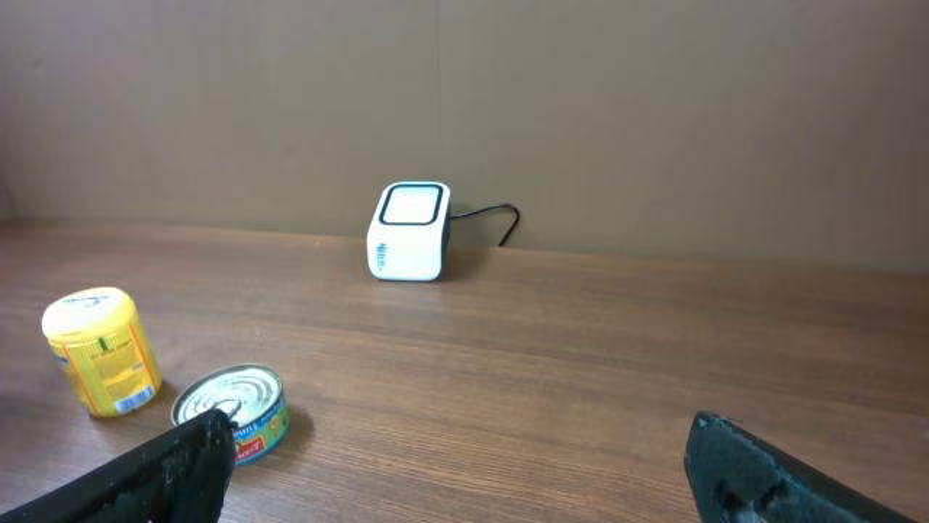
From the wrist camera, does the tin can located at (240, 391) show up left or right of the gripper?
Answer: left
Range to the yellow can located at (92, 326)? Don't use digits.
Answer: three hundred thirty-six millimetres
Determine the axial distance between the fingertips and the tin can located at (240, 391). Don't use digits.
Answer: one hundred ninety-seven millimetres
